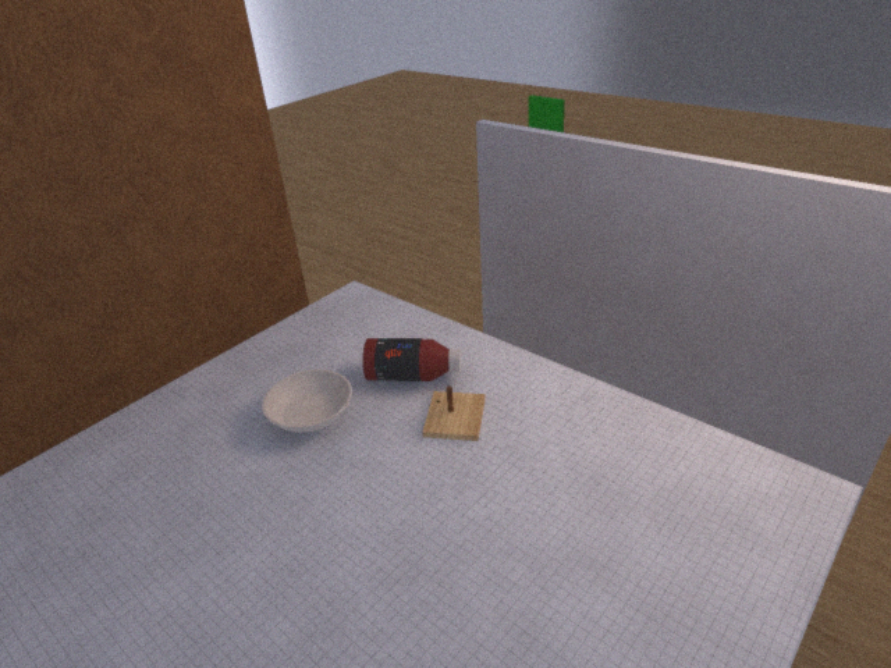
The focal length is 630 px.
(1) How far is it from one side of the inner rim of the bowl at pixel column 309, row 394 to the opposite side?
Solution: about 100 mm
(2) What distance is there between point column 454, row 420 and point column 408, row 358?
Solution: about 100 mm
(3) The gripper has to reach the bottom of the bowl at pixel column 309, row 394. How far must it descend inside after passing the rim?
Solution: about 23 mm
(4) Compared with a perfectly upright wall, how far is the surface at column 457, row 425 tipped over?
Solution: about 90°
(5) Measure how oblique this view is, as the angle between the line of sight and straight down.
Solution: about 56°
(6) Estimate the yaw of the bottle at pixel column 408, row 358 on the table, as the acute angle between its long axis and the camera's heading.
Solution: about 81°
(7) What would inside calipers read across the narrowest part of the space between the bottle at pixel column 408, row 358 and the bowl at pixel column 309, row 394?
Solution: about 25 mm
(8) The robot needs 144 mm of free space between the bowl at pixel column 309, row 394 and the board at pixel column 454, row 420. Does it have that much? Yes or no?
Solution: no
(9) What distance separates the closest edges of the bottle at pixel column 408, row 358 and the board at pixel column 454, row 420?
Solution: about 17 mm
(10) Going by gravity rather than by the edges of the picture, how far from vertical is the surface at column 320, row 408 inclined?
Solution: about 90°
